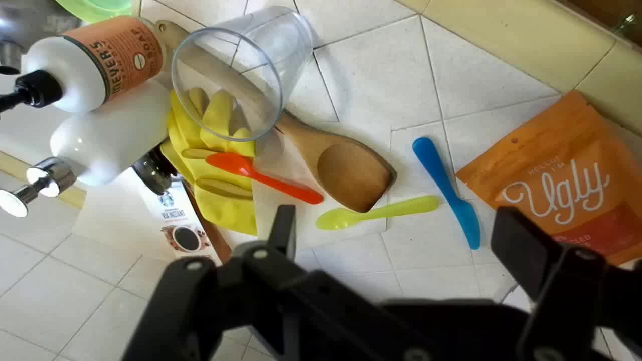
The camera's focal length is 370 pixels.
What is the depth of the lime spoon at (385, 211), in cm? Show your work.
True size ~ 16.3 cm
Edge pixels: (315, 221), (442, 204)
Apparent size = sqrt((442 - 315)**2 + (221 - 204)**2) = 128 px
Distance = focal length * true size / apparent size = 370 * 16.3 / 128 = 47.1 cm
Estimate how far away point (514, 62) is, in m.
0.333
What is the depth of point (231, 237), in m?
0.573
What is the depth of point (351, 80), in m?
0.383
